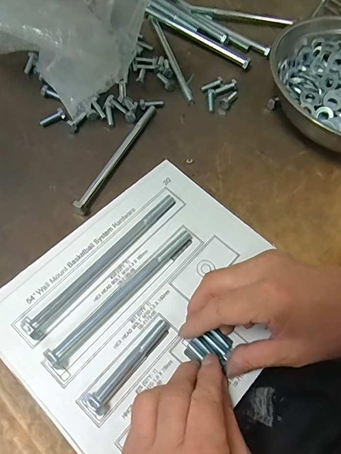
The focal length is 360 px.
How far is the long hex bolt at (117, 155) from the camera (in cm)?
40.3
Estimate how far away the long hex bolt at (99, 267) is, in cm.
31.0
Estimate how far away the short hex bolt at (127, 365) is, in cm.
27.0
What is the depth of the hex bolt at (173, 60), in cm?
48.7
